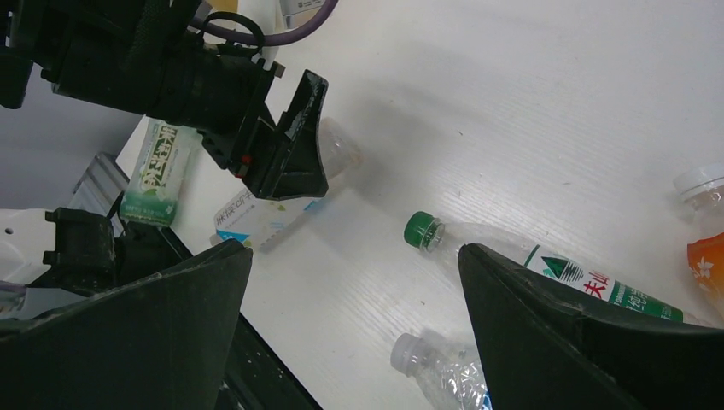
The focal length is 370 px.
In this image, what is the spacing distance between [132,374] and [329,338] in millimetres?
321

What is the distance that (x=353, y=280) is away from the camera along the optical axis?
380 mm

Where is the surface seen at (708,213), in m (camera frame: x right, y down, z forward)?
(0.233, 0.006, 0.243)

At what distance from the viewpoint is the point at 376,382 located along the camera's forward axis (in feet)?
1.129

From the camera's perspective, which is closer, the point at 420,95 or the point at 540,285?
the point at 540,285

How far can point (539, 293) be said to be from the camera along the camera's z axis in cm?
9.0

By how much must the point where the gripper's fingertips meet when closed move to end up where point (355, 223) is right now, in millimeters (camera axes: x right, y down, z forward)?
(-1, 3, 246)

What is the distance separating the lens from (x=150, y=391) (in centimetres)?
7.9

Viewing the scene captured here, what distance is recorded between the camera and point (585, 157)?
313 millimetres

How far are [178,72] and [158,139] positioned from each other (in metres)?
0.312

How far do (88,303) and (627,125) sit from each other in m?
0.373

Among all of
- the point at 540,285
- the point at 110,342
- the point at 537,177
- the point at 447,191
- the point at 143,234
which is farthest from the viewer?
the point at 143,234

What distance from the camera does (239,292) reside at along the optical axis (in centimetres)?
13.7

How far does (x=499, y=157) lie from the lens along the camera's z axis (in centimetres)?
34.6

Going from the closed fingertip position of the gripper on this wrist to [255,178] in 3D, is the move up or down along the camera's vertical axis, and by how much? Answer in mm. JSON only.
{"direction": "up", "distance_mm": 38}

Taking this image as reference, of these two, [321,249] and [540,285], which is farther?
[321,249]

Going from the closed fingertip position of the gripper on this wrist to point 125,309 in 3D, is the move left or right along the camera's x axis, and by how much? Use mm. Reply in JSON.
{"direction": "left", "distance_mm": 46}

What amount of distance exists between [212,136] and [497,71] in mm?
278

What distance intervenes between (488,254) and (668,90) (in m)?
0.295

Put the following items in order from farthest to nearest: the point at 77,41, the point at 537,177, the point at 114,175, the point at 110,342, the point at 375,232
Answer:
the point at 114,175 > the point at 375,232 > the point at 537,177 > the point at 77,41 > the point at 110,342

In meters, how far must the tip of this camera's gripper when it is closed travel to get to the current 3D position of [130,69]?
0.170

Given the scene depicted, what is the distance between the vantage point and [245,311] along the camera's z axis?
43.1 centimetres

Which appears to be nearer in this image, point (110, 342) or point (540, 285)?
point (110, 342)

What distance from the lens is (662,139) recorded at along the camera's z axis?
0.957 ft

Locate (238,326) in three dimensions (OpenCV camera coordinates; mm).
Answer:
(-141, 144, 429)

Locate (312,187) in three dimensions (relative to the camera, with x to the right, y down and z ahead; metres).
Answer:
(-0.041, -0.014, 0.323)

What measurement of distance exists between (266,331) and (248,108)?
25.8cm
